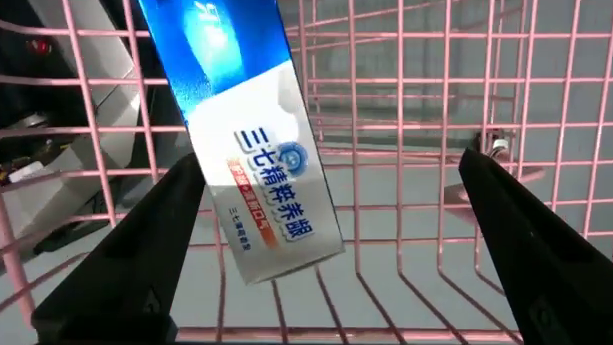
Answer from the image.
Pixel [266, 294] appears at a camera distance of 0.815 metres.
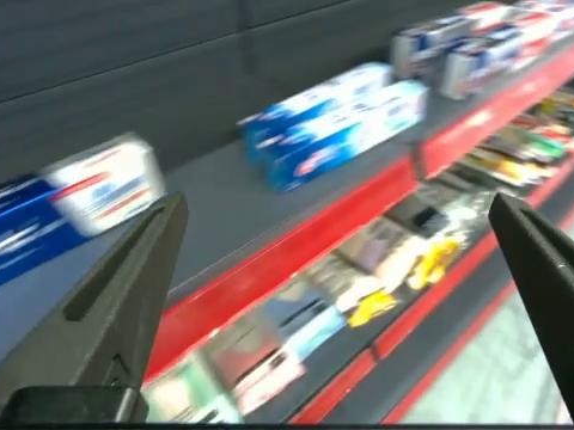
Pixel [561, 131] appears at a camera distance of 1.161 metres.
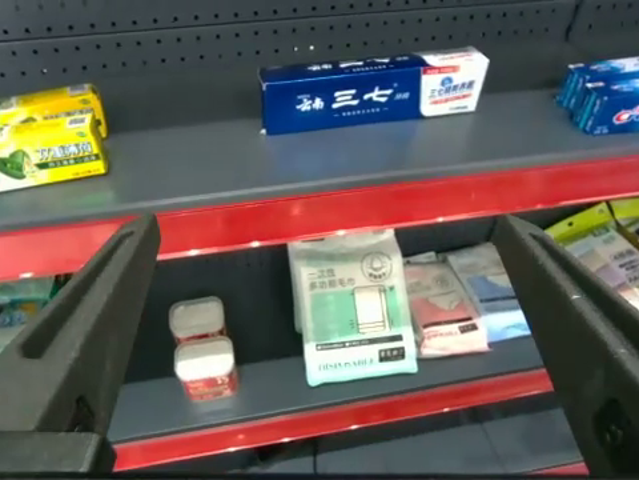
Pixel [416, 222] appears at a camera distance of 0.387 metres.
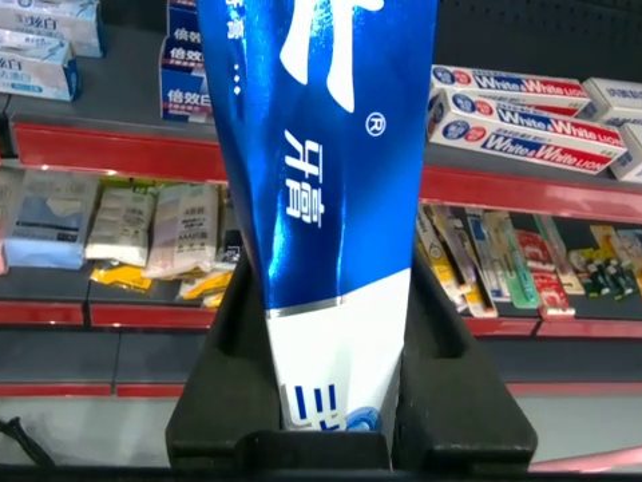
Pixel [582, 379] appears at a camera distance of 1.343 metres.
